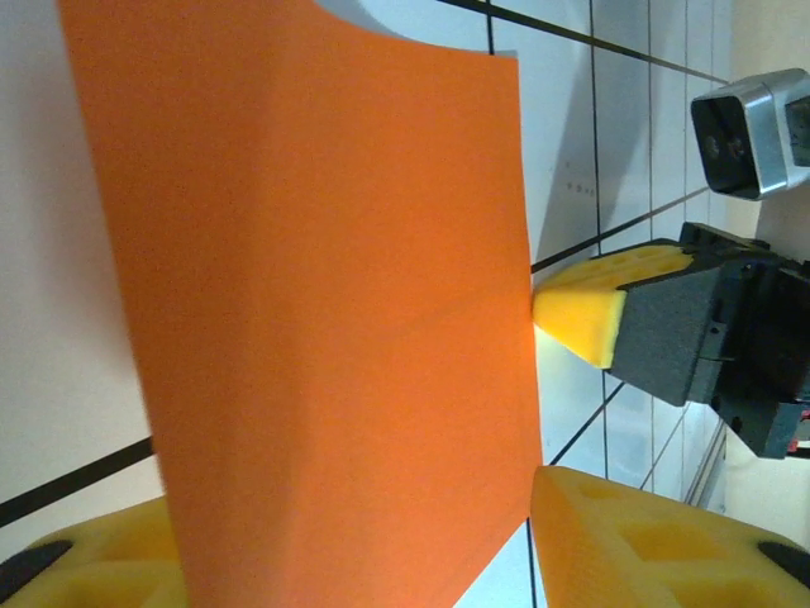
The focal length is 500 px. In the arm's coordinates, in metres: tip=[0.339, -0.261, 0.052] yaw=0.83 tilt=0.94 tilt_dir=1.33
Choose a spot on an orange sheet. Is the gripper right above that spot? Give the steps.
Orange sheet: at (310, 183)
Where the gripper would land: (290, 447)
Gap right in the picture ≈ 0.007 m
Gap up in the picture ≈ 0.062 m
Picture right, in the arm's axes = (cos(yaw), sin(yaw)) = (cos(0.83), sin(0.83)) = (0.675, 0.738)
Picture up, in the arm's axes = (-sin(yaw), cos(yaw)) = (-0.738, 0.675)
Move = gap right · picture right + gap up · picture up = 0.007 · (0.675, 0.738) + 0.062 · (-0.738, 0.675) = (-0.041, 0.047) m
Target = tip + move = (0.339, -0.261) + (-0.041, 0.047) = (0.298, -0.214) m
Distance to move = √((-0.041)² + 0.047²) = 0.062 m
Lined up (within 0.02 m)? 0.062 ≥ 0.02, so no
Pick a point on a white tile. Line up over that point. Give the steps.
White tile: at (623, 95)
Where the gripper would land: (290, 447)
Gap right in the picture ≈ 0.238 m
Gap up in the picture ≈ 0.144 m
Picture right, in the arm's axes = (cos(yaw), sin(yaw)) = (cos(0.83), sin(0.83)) = (0.675, 0.738)
Picture up, in the arm's axes = (-sin(yaw), cos(yaw)) = (-0.738, 0.675)
Move = gap right · picture right + gap up · picture up = 0.238 · (0.675, 0.738) + 0.144 · (-0.738, 0.675) = (0.054, 0.273) m
Target = tip + move = (0.339, -0.261) + (0.054, 0.273) = (0.393, 0.012) m
Distance to move = √(0.054² + 0.273²) = 0.278 m
Lined up before the move (within 0.02 m)? 0.278 ≥ 0.02, so no
